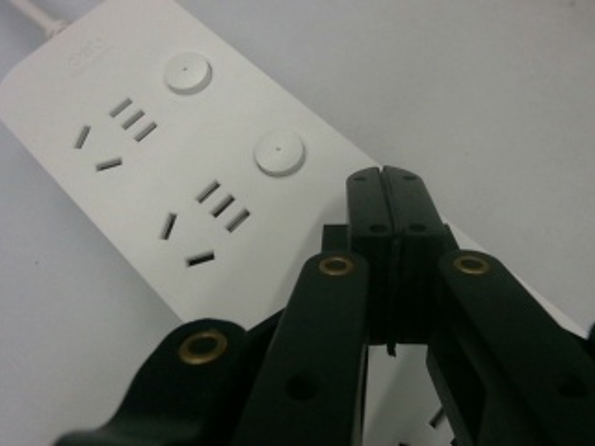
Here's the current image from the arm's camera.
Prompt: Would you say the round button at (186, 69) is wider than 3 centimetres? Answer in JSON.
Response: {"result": false}

